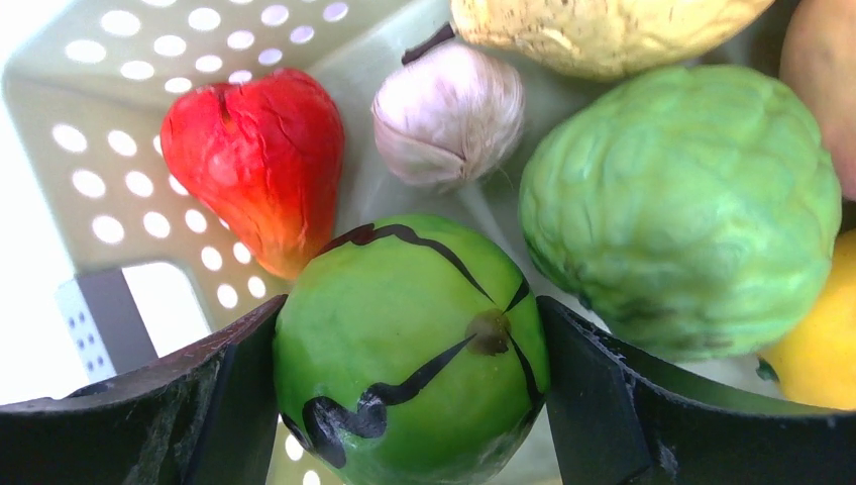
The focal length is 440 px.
Input: In a Ken Burns effect going from the garlic bulb to the red fruit @ 250,135, does the view drift left or right?
Output: left
Input: Poking the garlic bulb so it drifts away from the red fruit @ 250,135: left or right side, as the camera sees it?
Output: left
